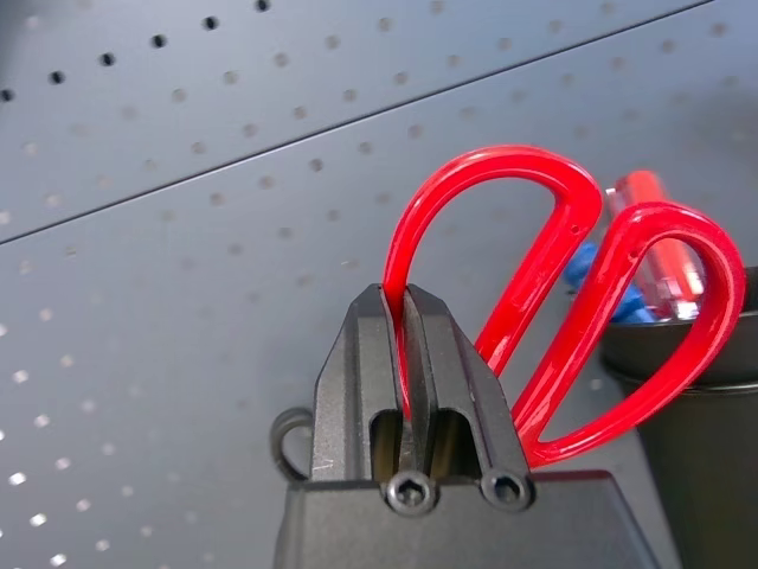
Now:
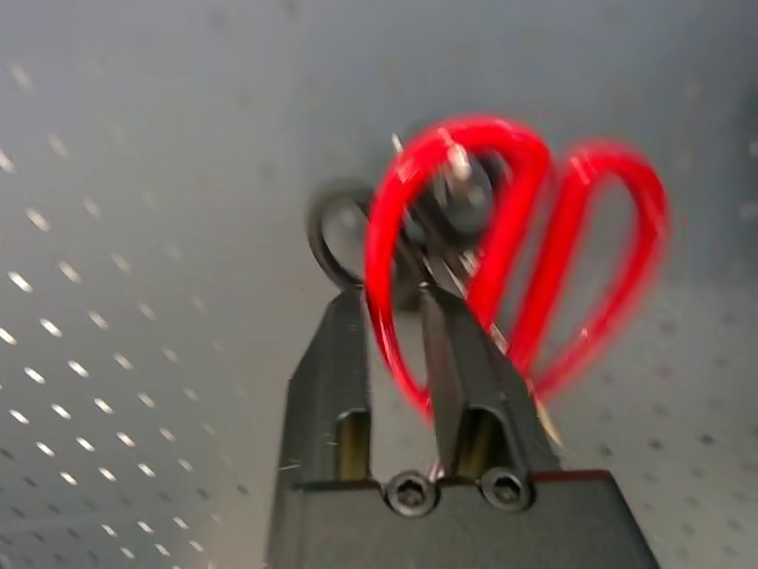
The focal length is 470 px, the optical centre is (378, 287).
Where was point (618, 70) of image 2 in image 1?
[479, 307]
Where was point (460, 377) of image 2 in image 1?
on the gripper
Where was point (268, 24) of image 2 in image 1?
[243, 295]
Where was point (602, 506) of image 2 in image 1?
on the gripper
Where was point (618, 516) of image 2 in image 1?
on the gripper
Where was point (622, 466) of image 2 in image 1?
out of view
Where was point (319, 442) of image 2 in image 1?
on the gripper
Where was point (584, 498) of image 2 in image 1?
on the gripper
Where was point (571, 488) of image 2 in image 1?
on the gripper
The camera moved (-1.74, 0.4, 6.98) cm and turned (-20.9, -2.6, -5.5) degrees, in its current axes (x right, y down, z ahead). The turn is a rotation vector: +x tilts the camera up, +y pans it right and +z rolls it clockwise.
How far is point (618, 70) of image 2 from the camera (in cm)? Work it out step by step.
In image 1: (479, 307)
Lens distortion: small
With the camera's turn undone = (479, 307) rotated by (20.9, 2.6, 5.5) degrees = (513, 141)
Parallax in x = 513 - 618 = -105 px
Pixels from centre = 513 - 378 = 135 px
Depth = (focal length * move right - pixels from centre * move ahead) / parallax = (470 * (-1.74) - 135 * 6.98) / (-105) = (-817.8 - 942.3) / (-105) = -1760.1 / (-105) = 16.8 cm
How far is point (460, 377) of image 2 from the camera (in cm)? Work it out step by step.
In image 1: it moves with the camera, so can't triangulate
Depth by eye: about 9.1 cm
